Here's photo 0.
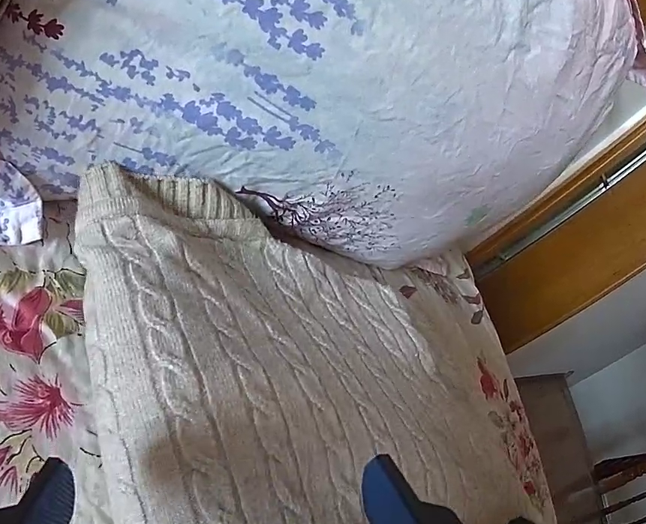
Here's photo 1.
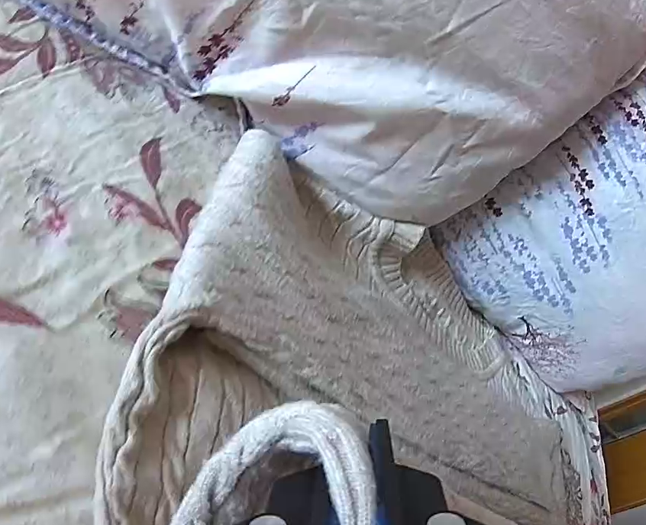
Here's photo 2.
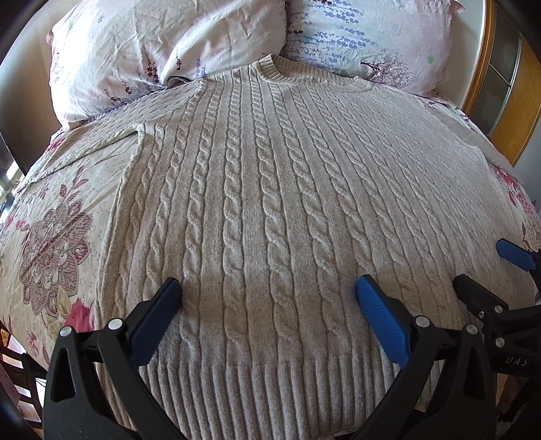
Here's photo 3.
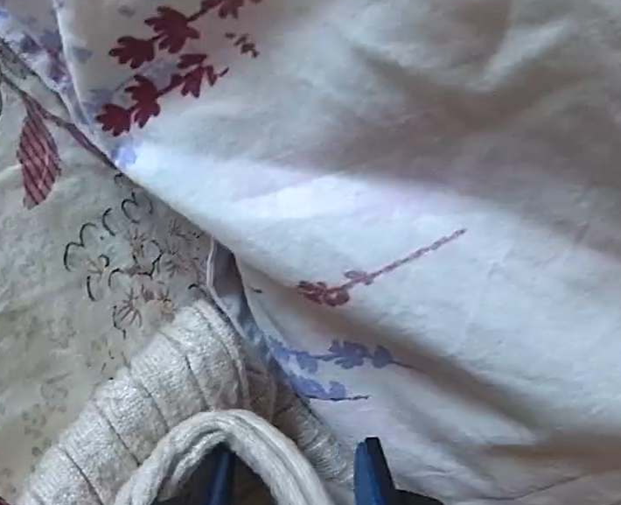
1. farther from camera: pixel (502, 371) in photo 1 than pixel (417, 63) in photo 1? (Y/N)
Y
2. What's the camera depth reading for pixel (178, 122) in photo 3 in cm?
I'd estimate 10.1 cm.
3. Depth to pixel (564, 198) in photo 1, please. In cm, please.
Maybe 37.4 cm.
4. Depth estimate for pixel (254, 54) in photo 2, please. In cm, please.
It's 26.1 cm away.
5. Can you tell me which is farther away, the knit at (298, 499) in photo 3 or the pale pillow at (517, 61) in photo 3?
The knit, I'd say.
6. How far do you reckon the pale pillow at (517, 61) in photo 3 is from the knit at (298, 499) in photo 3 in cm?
I'd say 9.3 cm.
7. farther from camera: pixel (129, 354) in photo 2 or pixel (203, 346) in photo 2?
It's pixel (203, 346) in photo 2.
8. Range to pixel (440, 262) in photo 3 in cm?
Pixel (440, 262) in photo 3 sits about 9.5 cm away.
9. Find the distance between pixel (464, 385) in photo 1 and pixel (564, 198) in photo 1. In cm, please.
Roughly 18.9 cm in a straight line.
